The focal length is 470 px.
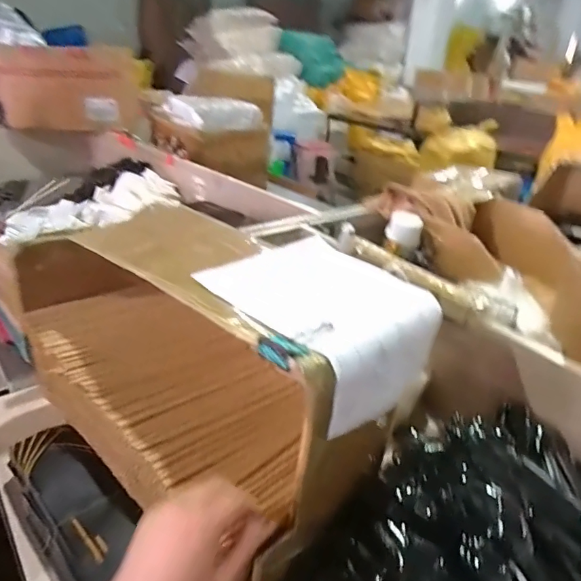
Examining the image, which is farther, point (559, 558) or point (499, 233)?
point (499, 233)

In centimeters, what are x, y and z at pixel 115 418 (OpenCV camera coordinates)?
(-21.0, 15.4, 56.0)

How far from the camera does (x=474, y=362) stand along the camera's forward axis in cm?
71.9

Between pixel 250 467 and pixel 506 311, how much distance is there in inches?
20.23

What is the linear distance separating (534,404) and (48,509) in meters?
0.654

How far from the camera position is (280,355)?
40.0 centimetres

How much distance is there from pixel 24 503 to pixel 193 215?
43.0 centimetres

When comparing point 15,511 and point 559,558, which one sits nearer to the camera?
point 559,558

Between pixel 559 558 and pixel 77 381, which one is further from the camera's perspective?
pixel 77 381

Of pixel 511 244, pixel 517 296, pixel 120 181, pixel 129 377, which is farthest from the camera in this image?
pixel 120 181

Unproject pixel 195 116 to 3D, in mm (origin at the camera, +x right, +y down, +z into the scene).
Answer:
(-328, -603, 1648)

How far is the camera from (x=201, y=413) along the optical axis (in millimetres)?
590

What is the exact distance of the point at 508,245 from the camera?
47.78 inches

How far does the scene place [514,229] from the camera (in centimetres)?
119.5

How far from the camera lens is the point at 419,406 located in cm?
77.3

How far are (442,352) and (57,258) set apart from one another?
61.8cm

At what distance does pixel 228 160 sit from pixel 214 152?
65 millimetres

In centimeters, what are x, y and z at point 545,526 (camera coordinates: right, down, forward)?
(28.1, 25.9, 50.6)

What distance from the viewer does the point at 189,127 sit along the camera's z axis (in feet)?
5.144

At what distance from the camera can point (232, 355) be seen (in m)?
0.686

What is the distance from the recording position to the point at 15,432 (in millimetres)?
738

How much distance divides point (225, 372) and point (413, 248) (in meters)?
0.566

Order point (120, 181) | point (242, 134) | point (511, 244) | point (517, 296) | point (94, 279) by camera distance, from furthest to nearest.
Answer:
point (242, 134), point (120, 181), point (511, 244), point (517, 296), point (94, 279)
